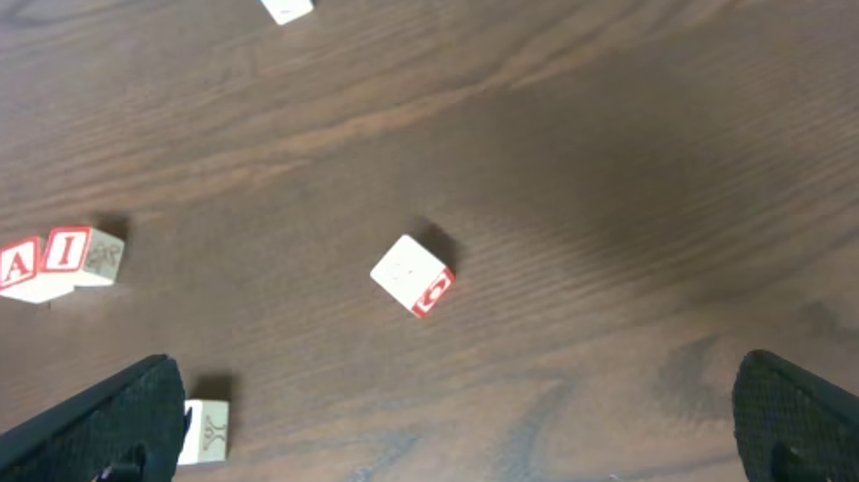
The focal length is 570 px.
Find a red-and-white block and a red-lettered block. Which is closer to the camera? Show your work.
Red-and-white block: at (411, 273), depth ≈ 30.0 cm
Red-lettered block: at (23, 283), depth ≈ 34.6 cm
Compare the depths: 30.0 < 34.6
Closer: red-and-white block
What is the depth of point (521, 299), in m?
0.31
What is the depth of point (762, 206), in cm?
30.8
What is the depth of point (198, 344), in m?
0.34
